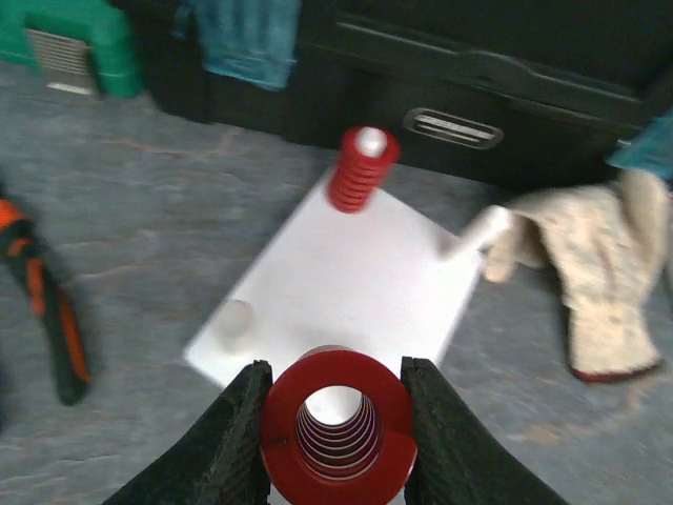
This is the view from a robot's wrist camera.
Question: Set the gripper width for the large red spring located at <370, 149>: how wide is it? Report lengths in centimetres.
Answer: Looks like 2.8 cm.

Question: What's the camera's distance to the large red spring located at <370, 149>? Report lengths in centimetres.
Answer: 22.6 cm or so.

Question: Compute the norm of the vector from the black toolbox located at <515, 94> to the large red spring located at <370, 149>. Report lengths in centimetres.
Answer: Close to 8.8 cm.

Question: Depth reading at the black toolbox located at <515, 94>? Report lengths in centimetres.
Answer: I'd say 22.8 cm.

